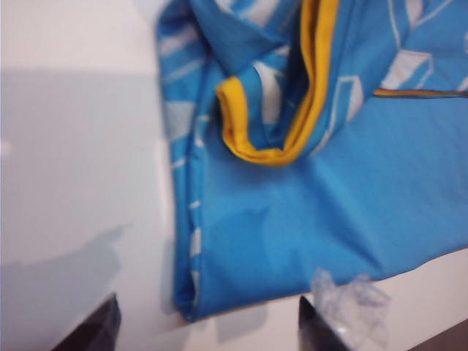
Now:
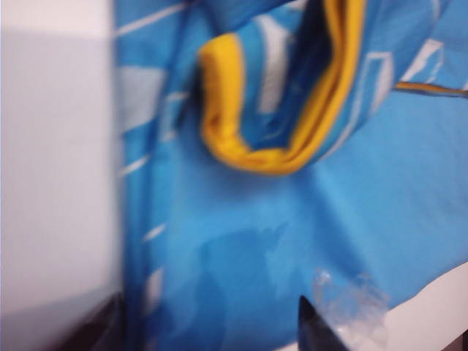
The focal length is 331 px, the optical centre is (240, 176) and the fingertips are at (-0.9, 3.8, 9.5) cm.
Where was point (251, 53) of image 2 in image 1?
[251, 86]
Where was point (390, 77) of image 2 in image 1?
[360, 93]
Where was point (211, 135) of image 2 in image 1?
[228, 142]
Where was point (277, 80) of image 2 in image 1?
[274, 102]
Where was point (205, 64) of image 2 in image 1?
[219, 97]
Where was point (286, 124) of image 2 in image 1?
[285, 130]
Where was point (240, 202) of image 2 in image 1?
[256, 187]
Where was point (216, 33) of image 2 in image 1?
[226, 76]
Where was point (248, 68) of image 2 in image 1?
[249, 96]
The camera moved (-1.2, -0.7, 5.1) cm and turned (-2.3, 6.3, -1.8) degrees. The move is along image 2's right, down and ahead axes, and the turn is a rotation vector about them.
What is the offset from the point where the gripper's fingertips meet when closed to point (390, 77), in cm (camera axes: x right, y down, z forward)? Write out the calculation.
In image 1: (360, 93)
Lens distortion: small
Without the rotation = (360, 93) rotated by (2.3, -6.3, 1.8) degrees = (324, 85)
Parallax in x = 324 - 390 = -66 px
Pixels from centre = 324 - 240 = 84 px
Depth = (focal length * move right - pixels from centre * move ahead) / parallax = (331 * (-1.2) - 84 * 5.1) / (-66) = (-397.2 - 428.4) / (-66) = -825.6 / (-66) = 12.5 cm
Right of the camera = (x - centre x) * depth / focal length = (390 - 240) * 12.5 / 331 = 5.7 cm
Down from the camera = (y - centre y) * depth / focal length = (77 - 176) * 12.5 / 331 = -3.7 cm
From the fingertips = (right, down, depth) - fingertips = (5.7, -3.7, 12.5) - (-0.9, 3.8, 9.5) = (6.6, -7.5, 3.0) cm
Is that point where the fingertips would close? no
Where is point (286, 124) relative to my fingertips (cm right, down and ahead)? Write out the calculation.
In image 1: (285, 130)
Lens distortion: small
Without the rotation = (285, 130) rotated by (2.3, -6.3, 1.8) degrees = (250, 118)
Parallax in x = 250 - 286 = -36 px
Pixels from centre = 250 - 240 = 10 px
Depth = (focal length * move right - pixels from centre * move ahead) / parallax = (331 * (-1.2) - 10 * 5.1) / (-36) = (-397.2 - 51) / (-36) = -448.2 / (-36) = 12.4 cm
Right of the camera = (x - centre x) * depth / focal length = (286 - 240) * 12.4 / 331 = 1.7 cm
Down from the camera = (y - centre y) * depth / focal length = (124 - 176) * 12.4 / 331 = -1.9 cm
From the fingertips = (right, down, depth) - fingertips = (1.7, -1.9, 12.4) - (-0.9, 3.8, 9.5) = (2.6, -5.7, 2.9) cm
Is that point where the fingertips would close? no
